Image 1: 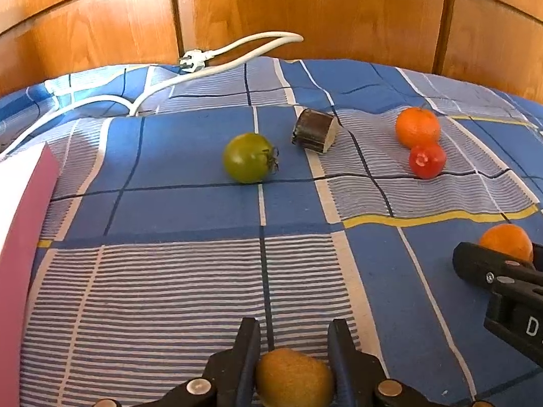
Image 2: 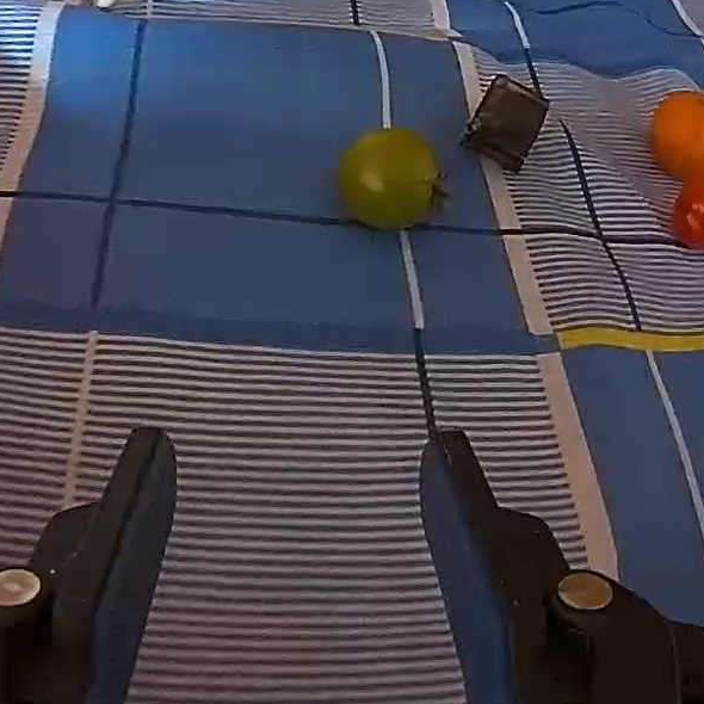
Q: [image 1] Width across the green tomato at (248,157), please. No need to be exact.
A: 3 centimetres
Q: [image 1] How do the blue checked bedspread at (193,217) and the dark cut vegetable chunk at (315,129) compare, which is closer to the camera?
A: the blue checked bedspread
